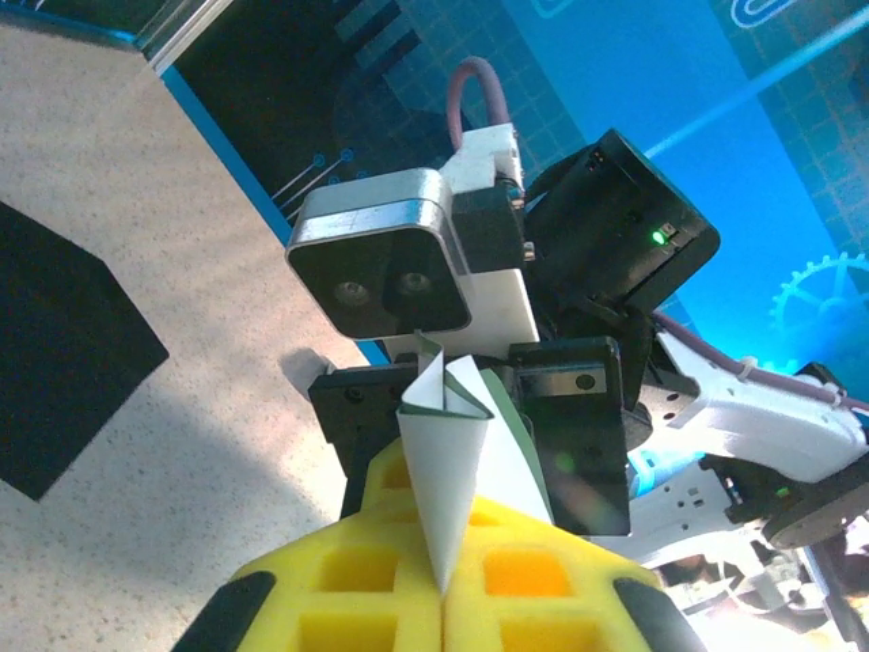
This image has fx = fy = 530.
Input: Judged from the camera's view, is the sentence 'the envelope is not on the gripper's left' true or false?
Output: false
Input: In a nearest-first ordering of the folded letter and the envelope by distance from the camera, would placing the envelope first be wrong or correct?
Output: wrong
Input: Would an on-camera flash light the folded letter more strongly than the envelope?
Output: yes
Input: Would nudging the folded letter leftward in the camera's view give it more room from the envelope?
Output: no
